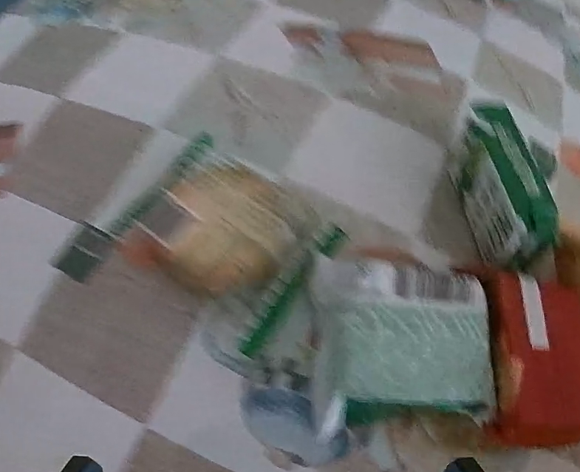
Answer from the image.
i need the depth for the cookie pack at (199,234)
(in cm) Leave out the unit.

16.7

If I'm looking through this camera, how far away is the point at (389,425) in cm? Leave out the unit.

16.1

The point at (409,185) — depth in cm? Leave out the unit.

21.2

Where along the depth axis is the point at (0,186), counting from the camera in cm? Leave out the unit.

19.5

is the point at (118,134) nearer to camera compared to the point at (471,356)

nope

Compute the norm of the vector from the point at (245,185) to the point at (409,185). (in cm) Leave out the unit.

8.1

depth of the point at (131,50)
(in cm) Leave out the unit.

24.1

